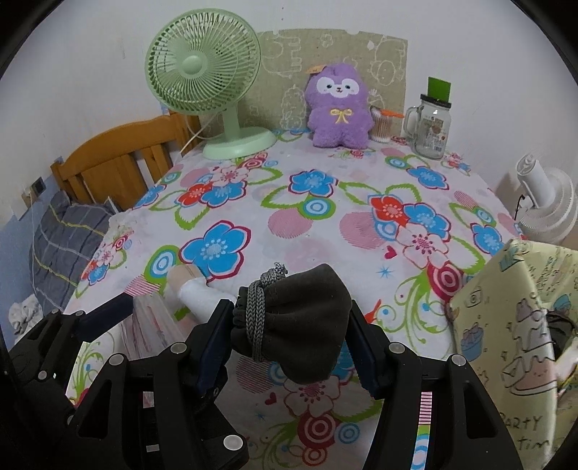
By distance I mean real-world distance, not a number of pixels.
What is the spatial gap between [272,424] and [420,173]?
0.427 m

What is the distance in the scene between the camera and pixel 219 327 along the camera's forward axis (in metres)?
0.091

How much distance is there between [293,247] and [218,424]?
0.627ft

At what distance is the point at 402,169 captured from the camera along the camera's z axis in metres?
0.354

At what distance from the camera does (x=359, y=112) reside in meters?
0.379

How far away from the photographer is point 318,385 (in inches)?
5.55

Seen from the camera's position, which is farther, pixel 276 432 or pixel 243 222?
pixel 243 222

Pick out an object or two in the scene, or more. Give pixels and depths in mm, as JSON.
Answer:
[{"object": "glossy tablecloth", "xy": [325, 224], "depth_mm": 259}, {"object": "dark grey fleece drawstring pouch", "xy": [307, 325], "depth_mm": 89}, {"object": "fuzzy purple plush", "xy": [339, 108], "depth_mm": 374}]

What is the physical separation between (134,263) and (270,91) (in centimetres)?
50.0

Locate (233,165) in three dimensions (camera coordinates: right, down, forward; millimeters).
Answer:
(-103, -159, 401)

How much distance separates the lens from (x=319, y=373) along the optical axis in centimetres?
8.4

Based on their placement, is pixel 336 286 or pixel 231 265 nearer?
pixel 336 286

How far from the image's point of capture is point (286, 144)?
1.490ft

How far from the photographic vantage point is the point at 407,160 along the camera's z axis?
15.00 inches

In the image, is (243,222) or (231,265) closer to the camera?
(231,265)

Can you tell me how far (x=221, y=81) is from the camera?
285 mm

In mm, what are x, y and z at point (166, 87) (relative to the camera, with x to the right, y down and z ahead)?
(-217, -288, 278)

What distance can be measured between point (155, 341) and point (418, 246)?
0.880 feet
